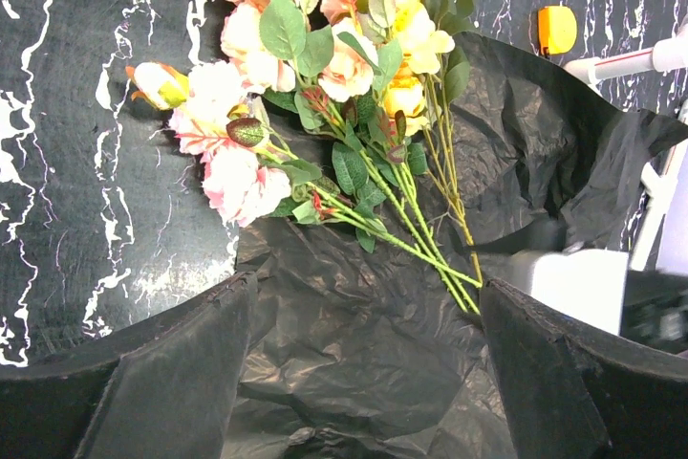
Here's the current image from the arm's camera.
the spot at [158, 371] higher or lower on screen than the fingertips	lower
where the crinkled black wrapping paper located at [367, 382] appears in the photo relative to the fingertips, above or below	below
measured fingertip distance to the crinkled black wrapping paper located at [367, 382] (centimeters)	35.0
